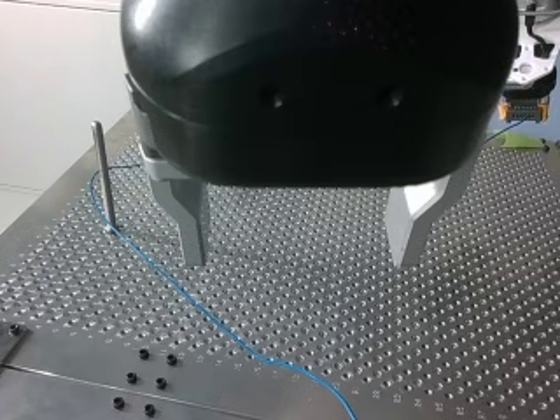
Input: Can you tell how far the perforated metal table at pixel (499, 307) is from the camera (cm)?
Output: 64.0
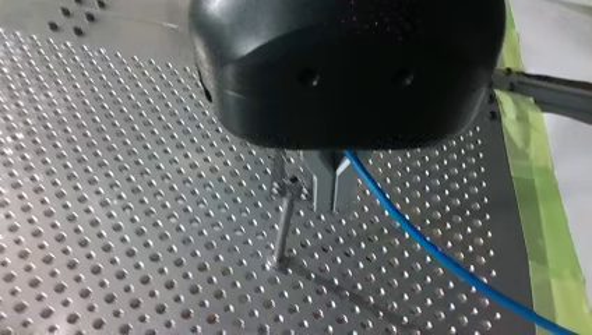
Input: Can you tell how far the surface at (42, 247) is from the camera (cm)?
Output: 34.9
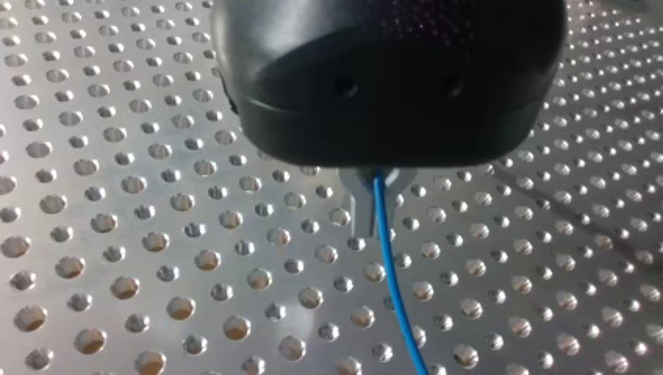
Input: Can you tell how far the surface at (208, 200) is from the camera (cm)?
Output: 19.0
